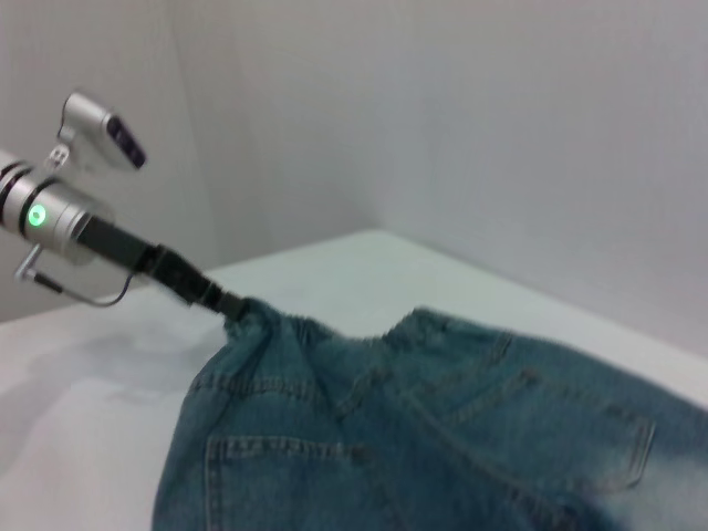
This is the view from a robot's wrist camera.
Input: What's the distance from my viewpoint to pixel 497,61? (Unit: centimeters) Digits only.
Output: 64.3
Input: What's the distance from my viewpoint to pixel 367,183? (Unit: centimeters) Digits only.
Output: 92.0
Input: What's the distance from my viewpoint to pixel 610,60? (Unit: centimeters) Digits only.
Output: 53.6
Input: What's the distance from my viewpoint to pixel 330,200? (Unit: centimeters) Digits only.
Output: 102.7
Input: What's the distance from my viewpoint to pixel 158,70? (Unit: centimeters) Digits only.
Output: 136.7
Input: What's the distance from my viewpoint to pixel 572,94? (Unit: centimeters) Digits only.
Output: 57.8
